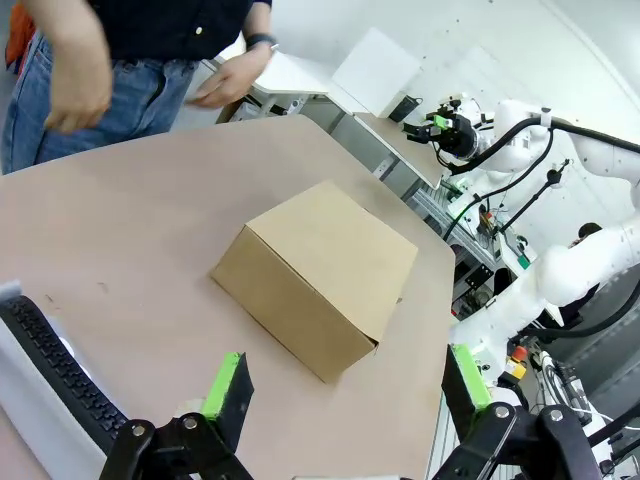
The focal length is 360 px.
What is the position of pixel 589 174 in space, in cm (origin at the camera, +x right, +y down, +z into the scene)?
(245.5, -65.0, 262.7)

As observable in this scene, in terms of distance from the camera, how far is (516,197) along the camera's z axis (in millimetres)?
2667

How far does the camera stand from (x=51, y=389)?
14.8 centimetres

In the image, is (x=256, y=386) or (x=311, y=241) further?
(x=311, y=241)

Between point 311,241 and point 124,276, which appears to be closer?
point 124,276

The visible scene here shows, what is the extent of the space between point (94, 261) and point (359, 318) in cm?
27.6

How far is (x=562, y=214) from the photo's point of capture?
285.4 cm

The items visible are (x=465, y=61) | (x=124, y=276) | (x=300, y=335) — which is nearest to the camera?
(x=124, y=276)

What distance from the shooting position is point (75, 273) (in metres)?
0.290

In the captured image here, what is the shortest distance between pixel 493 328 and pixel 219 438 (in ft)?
2.787

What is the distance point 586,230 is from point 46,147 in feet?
9.067

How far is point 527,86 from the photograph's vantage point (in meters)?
2.524

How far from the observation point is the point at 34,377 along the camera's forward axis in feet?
0.486

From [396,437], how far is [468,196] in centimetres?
164.2

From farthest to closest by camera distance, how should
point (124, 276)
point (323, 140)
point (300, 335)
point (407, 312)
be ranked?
point (323, 140) > point (407, 312) > point (300, 335) > point (124, 276)

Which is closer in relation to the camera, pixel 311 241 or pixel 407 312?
pixel 311 241

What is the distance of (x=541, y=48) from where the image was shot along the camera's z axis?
7.694 ft

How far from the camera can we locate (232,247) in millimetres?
376

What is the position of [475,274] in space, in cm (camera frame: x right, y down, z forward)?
(83.7, 15.6, 183.9)

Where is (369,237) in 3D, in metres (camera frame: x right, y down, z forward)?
(0.068, -0.011, 0.502)

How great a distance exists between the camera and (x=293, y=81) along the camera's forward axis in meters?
1.263

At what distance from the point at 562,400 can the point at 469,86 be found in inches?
103.82

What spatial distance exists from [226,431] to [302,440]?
0.258 m
